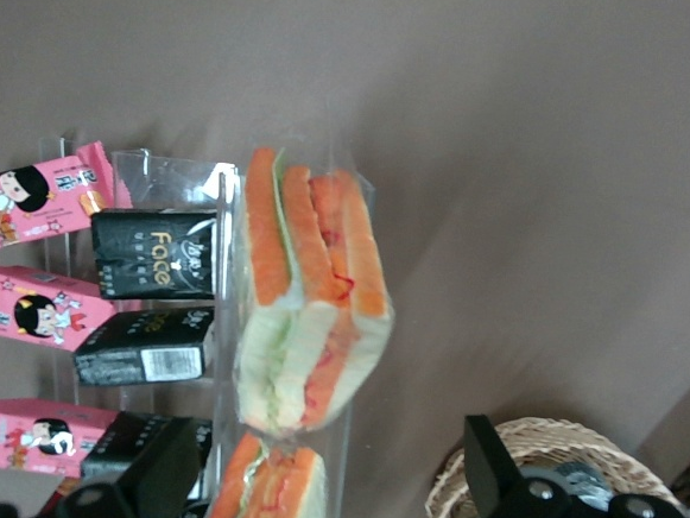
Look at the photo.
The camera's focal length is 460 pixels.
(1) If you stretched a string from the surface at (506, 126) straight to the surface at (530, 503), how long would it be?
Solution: 33.8 centimeters
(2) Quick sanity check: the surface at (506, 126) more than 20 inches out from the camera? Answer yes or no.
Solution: no
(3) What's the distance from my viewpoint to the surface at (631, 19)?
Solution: 35.2 centimeters
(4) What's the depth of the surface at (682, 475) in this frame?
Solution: 45.0 centimeters
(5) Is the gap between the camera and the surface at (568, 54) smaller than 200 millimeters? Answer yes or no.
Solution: no
